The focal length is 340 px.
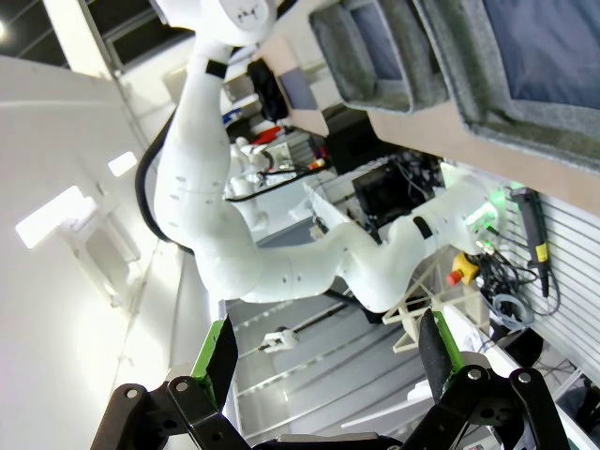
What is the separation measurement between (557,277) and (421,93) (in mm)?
503

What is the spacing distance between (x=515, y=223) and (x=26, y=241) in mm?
2390

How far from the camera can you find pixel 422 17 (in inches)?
12.70

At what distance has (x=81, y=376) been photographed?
159.8cm

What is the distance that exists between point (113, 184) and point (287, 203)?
2.070 m

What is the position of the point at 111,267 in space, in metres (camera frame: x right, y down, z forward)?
(-1.564, 0.289, 2.586)

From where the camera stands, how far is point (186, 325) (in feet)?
11.214

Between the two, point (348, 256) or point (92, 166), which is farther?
point (92, 166)

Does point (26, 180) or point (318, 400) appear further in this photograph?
point (318, 400)

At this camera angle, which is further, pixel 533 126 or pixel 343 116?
pixel 343 116

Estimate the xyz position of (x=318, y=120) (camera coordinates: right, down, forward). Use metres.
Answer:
(0.108, -0.604, 1.782)

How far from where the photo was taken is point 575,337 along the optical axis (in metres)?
0.574

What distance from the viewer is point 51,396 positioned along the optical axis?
4.213 ft

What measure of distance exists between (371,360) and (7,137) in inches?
160.74

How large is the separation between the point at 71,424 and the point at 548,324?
6.724ft

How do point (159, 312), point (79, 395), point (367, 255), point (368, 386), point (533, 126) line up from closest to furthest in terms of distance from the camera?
1. point (533, 126)
2. point (367, 255)
3. point (79, 395)
4. point (159, 312)
5. point (368, 386)

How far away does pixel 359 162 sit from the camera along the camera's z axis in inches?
71.59

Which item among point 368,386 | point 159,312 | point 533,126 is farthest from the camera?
point 368,386

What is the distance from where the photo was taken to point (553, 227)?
555mm

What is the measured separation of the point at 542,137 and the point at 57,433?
2013mm

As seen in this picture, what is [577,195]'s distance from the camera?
32.4cm

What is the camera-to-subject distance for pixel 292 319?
421.3cm

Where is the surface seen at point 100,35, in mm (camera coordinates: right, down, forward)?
(-3385, -3395, 4516)
